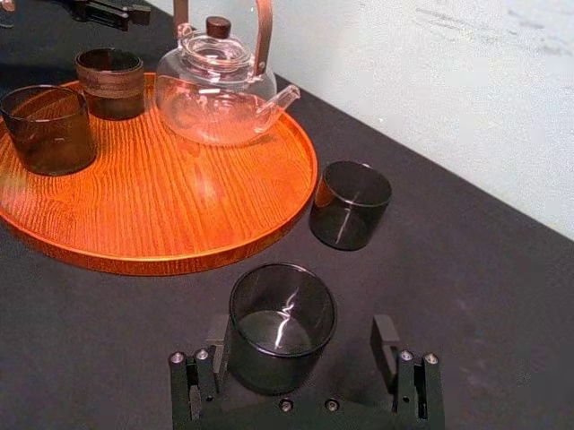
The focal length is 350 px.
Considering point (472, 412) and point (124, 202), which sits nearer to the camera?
point (472, 412)

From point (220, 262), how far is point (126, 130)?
8.79 inches

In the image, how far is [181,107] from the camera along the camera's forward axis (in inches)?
14.85

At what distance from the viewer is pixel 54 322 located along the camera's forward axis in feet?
0.770

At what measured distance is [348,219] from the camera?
306 mm

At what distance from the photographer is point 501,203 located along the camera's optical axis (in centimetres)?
44.0

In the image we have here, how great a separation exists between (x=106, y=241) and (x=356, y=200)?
0.233m

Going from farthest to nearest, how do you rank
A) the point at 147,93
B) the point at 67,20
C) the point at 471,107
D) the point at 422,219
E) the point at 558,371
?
the point at 67,20 → the point at 147,93 → the point at 471,107 → the point at 422,219 → the point at 558,371

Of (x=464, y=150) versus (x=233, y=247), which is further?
(x=464, y=150)

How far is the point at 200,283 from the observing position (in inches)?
10.94

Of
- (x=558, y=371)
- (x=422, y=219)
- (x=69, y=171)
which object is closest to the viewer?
(x=558, y=371)

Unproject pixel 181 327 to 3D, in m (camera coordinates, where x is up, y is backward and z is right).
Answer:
(-0.076, -0.249, -0.076)

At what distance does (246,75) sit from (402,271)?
0.255 meters

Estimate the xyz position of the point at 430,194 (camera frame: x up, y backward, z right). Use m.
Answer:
(0.031, -0.425, 0.171)

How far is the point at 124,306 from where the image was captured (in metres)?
0.252

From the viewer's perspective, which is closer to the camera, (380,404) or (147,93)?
(380,404)

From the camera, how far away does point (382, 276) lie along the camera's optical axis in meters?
0.318

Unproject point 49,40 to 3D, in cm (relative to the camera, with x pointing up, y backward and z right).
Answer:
(28.1, -54.5, -37.3)

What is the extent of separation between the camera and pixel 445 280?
1.074ft

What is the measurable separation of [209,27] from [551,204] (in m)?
0.441

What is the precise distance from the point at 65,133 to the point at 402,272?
0.326 metres

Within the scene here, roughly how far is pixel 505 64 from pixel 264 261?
0.348 metres

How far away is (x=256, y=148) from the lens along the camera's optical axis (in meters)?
0.424
